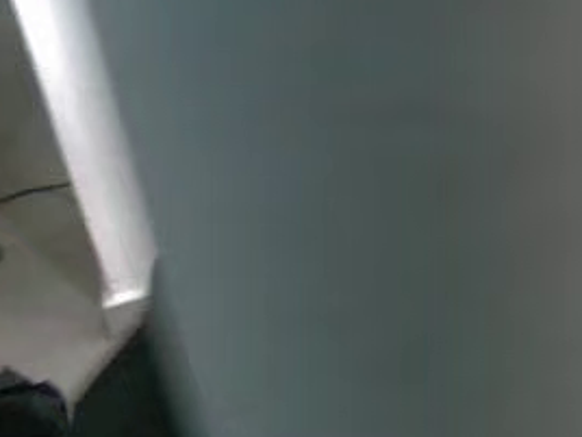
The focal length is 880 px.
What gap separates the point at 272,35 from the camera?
2.08 inches

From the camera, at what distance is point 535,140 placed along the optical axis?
0.051 m

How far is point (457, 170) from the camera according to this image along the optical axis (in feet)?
0.173

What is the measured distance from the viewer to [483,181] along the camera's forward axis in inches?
2.08

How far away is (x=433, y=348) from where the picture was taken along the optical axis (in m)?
0.058

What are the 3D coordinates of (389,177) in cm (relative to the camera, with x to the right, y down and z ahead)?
(0.6, -0.3, 5.4)

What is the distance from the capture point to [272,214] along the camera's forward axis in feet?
0.192

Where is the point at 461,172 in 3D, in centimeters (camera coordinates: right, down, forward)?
(1.0, -0.3, 5.3)

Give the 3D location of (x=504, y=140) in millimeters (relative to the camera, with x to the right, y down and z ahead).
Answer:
(13, -5, 51)

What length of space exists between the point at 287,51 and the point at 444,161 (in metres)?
0.012

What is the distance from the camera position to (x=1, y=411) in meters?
0.252

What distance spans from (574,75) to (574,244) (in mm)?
11

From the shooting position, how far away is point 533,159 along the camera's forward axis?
52 millimetres

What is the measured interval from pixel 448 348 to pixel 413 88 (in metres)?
0.017

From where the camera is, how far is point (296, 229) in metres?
0.058
